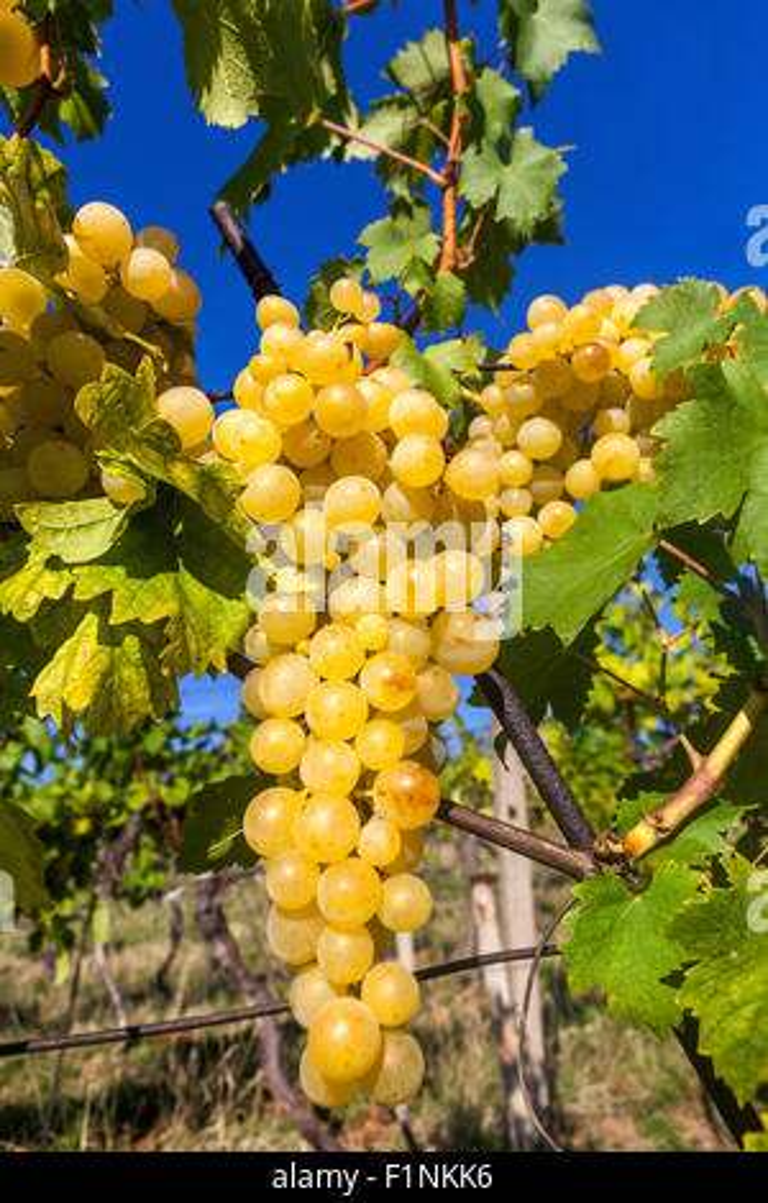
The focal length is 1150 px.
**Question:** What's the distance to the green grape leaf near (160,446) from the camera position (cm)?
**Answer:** 26.5 cm

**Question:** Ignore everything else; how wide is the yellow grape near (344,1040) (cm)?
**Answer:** 1.6 cm

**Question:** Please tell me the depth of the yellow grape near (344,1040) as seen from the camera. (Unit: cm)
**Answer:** 26.7 cm

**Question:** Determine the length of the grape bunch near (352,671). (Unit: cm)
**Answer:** 21.0 cm

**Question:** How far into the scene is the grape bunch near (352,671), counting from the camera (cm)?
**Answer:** 29.6 cm

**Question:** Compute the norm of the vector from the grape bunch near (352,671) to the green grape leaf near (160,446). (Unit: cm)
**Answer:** 7.6 cm

